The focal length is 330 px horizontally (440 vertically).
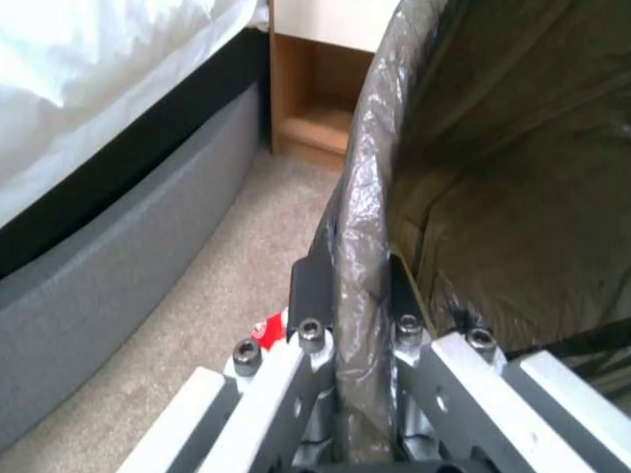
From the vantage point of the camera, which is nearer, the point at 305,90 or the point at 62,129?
the point at 62,129

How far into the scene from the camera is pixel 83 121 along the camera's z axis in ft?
1.416

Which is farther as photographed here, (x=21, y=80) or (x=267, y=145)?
(x=267, y=145)

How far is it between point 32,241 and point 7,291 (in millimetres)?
54

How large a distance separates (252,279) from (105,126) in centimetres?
36.1

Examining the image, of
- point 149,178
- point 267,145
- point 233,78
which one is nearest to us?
point 149,178

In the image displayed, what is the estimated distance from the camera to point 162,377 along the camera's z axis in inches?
22.69

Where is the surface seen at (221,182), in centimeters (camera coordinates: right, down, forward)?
(-22.5, -9.7, 78.9)

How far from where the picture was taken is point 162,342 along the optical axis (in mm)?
617

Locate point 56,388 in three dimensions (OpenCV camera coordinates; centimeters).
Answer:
(-40.4, 17.8, 50.5)

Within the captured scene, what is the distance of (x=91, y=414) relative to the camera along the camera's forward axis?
525 mm

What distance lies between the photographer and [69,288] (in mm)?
475

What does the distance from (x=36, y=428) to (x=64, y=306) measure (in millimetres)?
161

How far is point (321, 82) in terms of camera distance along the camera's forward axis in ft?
3.990

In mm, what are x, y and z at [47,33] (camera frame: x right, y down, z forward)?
(-297, -168, 359)

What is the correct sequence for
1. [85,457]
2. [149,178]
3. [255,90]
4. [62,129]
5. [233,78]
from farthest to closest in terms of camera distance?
[255,90] > [233,78] > [149,178] > [85,457] > [62,129]

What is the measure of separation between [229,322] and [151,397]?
6.55 inches

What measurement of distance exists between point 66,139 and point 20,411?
30.7 centimetres

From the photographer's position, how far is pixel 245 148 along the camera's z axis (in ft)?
2.929

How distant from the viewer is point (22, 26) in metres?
0.340

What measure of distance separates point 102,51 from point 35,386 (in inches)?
14.71

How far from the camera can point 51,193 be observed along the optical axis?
0.433 metres

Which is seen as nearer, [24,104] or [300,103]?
[24,104]
